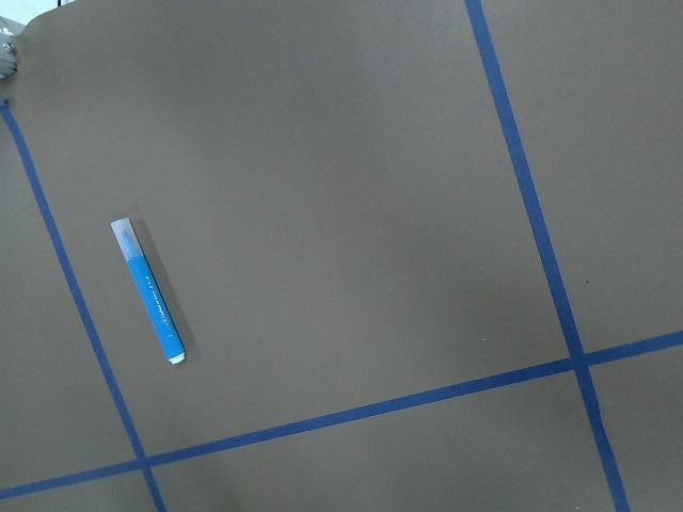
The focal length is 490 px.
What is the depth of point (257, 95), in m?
0.392
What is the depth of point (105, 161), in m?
0.429
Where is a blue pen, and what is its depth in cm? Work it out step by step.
Location: (143, 277)
Edge pixels: (119, 220), (179, 362)
Size in the image = √((179 - 119)² + (362 - 220)²) = 154 px
True size ≈ 13.3 cm
Depth = focal length · true size / size in the image = 490 · 13.3 / 154 = 42.3 cm
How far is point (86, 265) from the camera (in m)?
0.447
